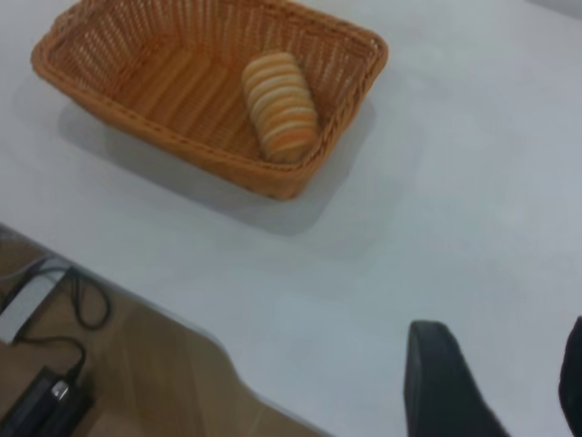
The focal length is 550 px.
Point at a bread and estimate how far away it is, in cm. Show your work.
Position in the image: (277, 107)
Endpoints: (250, 120), (311, 97)
Apparent span = sqrt((311 - 250)^2 + (120 - 97)^2) = 65 px
Actual span ≈ 6.3 cm
Depth = focal length * actual span / apparent span = 550 * 6.3 / 65 = 53.3 cm
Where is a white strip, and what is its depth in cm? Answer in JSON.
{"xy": [23, 305], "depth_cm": 138.4}
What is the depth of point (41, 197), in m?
0.541
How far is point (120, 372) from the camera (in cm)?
133.1
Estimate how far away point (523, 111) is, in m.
0.611
